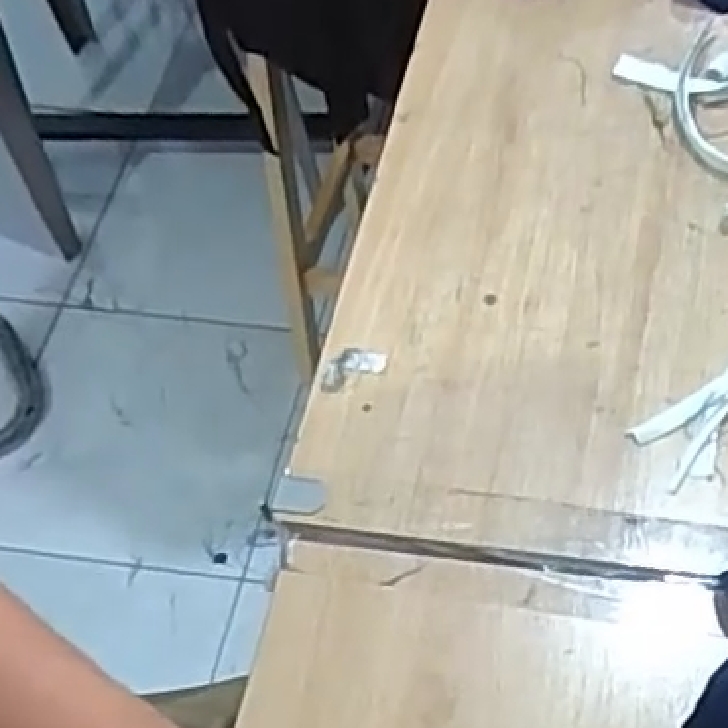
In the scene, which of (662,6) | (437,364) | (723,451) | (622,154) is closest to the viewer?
(723,451)

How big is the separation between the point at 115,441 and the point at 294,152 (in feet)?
1.988

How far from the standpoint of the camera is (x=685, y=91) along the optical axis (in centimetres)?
73.6

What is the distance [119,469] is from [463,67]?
104.5 cm

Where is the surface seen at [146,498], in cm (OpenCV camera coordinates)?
(-30.6, 19.7, 161.9)

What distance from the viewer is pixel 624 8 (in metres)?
0.814

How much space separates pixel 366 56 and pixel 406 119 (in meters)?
0.346

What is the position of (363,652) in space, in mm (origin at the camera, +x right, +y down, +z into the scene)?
(-1, 144, 540)

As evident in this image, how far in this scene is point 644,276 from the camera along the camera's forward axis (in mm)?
649

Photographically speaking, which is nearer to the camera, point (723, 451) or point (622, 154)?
point (723, 451)

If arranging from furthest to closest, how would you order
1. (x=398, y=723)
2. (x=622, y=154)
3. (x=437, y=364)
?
1. (x=622, y=154)
2. (x=437, y=364)
3. (x=398, y=723)

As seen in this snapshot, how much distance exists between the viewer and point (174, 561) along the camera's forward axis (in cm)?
154.9

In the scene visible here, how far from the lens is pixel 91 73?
7.776ft

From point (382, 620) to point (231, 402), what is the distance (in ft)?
3.799

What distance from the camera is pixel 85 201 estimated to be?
2178 mm

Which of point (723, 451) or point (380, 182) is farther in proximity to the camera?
point (380, 182)

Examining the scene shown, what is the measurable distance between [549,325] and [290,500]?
7.19 inches

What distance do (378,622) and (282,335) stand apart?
4.016 feet

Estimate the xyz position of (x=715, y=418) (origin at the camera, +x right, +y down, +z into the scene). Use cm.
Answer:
(19.3, 2.9, 58.4)

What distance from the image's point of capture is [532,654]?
52.8 centimetres

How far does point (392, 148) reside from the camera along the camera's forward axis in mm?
767

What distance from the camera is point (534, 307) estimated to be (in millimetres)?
651

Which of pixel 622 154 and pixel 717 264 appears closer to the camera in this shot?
pixel 717 264
